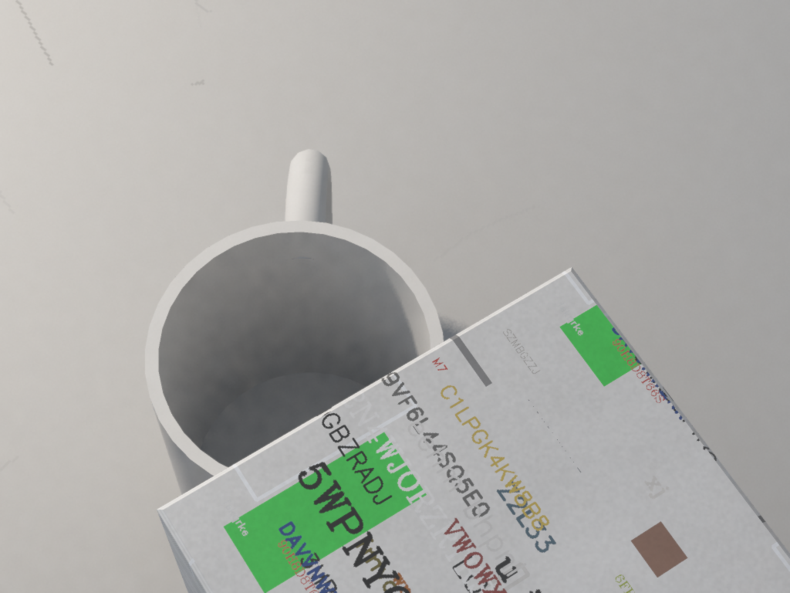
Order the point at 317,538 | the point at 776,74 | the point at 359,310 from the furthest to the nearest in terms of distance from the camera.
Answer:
the point at 776,74 → the point at 359,310 → the point at 317,538

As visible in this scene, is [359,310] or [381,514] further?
[359,310]

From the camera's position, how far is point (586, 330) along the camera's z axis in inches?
9.63

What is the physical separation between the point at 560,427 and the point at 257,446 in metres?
0.215

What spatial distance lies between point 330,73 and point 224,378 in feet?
0.377

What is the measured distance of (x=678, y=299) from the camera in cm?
46.8

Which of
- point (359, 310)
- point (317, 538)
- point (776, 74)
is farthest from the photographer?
point (776, 74)

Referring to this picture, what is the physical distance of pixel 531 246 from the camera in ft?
1.559

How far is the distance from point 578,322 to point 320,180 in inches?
6.41

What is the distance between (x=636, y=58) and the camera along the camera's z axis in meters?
0.504

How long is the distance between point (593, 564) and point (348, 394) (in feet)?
0.738

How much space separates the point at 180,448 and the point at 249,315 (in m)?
0.064

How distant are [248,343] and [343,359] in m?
0.029

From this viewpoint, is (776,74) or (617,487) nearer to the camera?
(617,487)

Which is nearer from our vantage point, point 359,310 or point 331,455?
point 331,455

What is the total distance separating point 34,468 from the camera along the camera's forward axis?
1.457 ft

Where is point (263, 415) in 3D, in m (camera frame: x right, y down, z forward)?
(-0.036, 0.032, 0.447)

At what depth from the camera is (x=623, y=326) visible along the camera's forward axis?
0.465m

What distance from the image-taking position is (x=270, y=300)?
0.408m

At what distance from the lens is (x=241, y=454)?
0.442 metres

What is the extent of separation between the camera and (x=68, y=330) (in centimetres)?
46.2

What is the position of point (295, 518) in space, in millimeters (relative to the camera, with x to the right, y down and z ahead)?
(-14, 31, 232)

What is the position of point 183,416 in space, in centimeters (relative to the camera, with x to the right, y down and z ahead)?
(-5.3, 3.0, 41.1)
